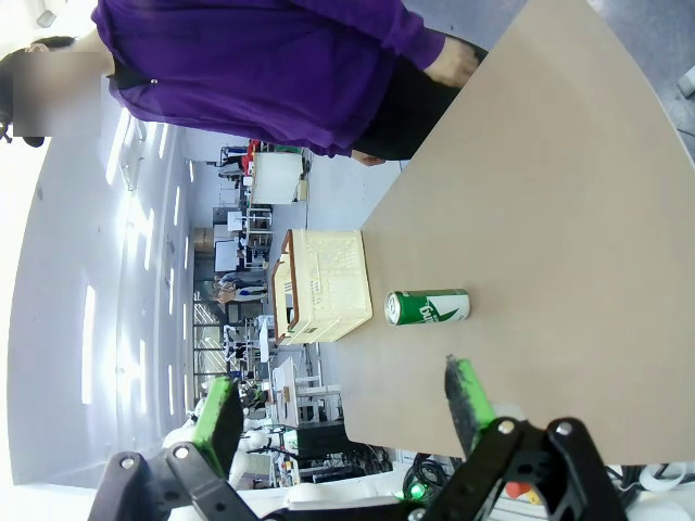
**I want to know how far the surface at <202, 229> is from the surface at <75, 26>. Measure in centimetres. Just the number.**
291

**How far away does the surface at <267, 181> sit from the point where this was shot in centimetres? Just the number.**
344

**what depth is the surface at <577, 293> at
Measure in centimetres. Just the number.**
37

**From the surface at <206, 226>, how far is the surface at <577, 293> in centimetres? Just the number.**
481

